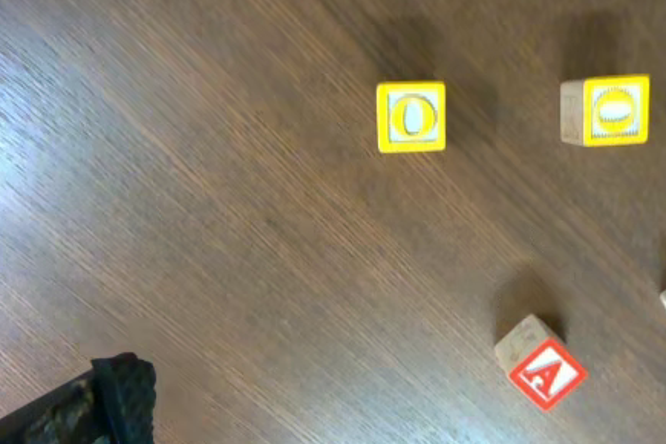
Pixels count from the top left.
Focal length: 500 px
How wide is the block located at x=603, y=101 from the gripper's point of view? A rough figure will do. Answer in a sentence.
The width across the block located at x=603, y=101 works out to 39 mm.

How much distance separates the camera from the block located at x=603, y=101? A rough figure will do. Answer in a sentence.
The estimated depth of the block located at x=603, y=101 from the camera is 224 mm.

